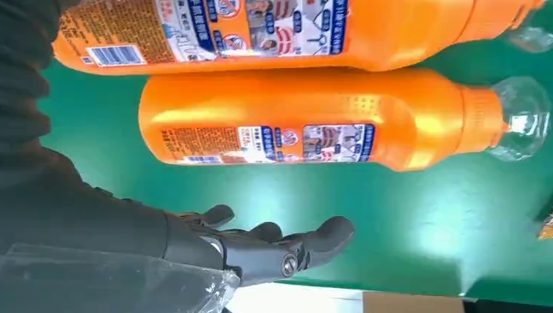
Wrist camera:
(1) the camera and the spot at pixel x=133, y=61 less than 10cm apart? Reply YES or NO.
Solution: NO
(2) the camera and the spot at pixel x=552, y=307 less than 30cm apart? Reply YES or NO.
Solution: NO
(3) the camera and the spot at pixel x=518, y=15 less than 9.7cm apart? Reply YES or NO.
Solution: NO
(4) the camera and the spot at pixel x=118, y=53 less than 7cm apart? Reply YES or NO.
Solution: NO
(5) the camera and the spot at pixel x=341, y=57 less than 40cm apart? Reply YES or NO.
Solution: YES
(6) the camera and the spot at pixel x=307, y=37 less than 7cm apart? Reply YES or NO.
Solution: NO
